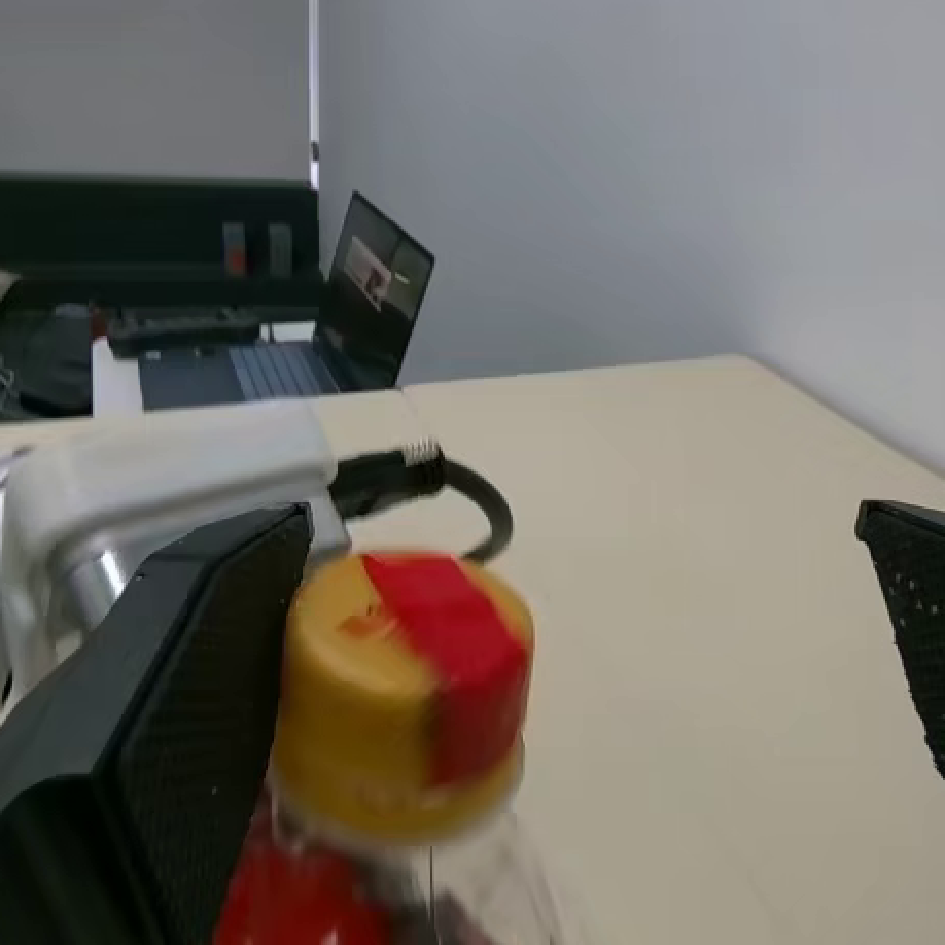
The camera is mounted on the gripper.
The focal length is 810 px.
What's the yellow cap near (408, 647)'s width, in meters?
Roughly 0.026 meters
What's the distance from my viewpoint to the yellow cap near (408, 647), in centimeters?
Roughly 8.2 centimeters
